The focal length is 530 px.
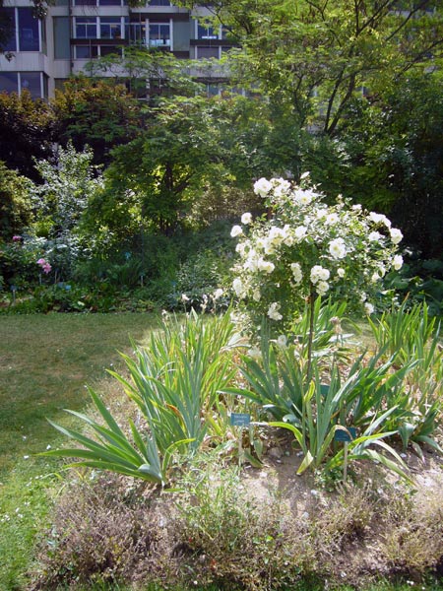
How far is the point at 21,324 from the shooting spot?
252 inches

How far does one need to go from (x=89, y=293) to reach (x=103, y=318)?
0.94 meters

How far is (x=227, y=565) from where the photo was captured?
7.27ft

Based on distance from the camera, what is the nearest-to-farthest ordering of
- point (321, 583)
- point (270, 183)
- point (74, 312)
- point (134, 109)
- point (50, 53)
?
point (321, 583)
point (270, 183)
point (74, 312)
point (134, 109)
point (50, 53)

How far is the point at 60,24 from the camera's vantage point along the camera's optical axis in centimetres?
2227

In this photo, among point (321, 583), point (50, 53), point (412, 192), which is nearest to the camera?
point (321, 583)

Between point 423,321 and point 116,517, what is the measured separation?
8.61 feet

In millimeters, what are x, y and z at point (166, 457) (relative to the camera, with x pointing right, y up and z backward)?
(-271, -802, -2633)

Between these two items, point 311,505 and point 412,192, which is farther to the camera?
point 412,192

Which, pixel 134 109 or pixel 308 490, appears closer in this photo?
pixel 308 490

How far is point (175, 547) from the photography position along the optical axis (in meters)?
2.33

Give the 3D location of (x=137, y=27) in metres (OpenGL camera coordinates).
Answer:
(-3.67, 11.69, -23.17)

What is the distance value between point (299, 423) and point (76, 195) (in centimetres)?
795

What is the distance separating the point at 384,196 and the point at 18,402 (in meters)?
6.42

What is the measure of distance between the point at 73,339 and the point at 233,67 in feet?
19.0

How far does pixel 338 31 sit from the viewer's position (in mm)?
9070

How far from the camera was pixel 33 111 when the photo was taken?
1628 centimetres

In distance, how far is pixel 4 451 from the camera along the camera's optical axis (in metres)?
3.38

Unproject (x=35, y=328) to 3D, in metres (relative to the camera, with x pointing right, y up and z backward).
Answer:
(-2.17, -0.39, -6.23)

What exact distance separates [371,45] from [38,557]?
29.2 feet

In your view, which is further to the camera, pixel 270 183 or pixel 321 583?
pixel 270 183

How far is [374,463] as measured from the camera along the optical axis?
2990 millimetres

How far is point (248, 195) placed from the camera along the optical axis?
9.61 metres
